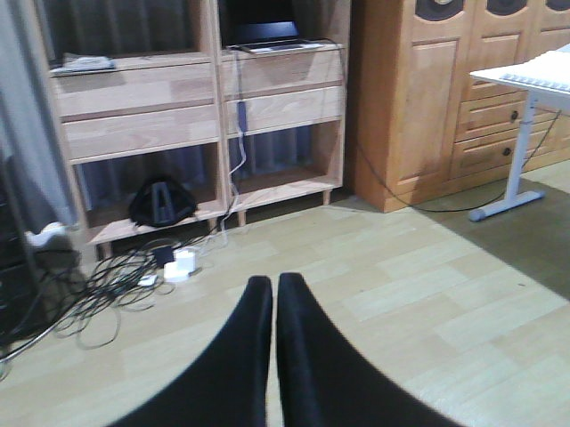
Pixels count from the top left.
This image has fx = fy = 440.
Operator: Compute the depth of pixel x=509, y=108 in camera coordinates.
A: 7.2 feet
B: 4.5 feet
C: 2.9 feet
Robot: A
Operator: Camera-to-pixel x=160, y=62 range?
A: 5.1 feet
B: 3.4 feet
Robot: A
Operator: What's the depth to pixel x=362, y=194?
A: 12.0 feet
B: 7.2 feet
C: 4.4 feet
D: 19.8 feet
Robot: B
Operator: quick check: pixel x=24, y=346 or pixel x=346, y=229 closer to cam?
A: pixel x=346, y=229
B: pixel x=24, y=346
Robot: B
